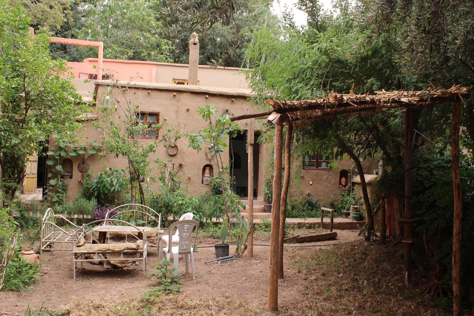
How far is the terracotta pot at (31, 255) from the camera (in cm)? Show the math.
Edges: (20, 252), (40, 258)
Real size ~ 32.4 cm
Size in pixels = sqrt((40 - 20)**2 + (258 - 252)**2) = 21 px
Focal length ~ 400 px
Depth = focal length * real size / size in pixels = 400 * 32.4 / 21 = 617.1 cm
